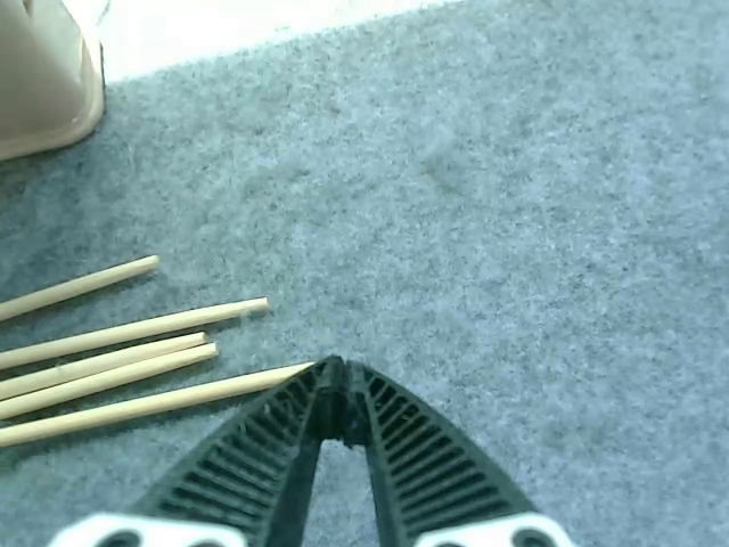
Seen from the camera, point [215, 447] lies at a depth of 3.6 inches.
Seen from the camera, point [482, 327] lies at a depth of 6.8 inches.
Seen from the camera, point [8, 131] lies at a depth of 7.9 inches.
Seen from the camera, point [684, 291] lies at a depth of 6.9 inches.
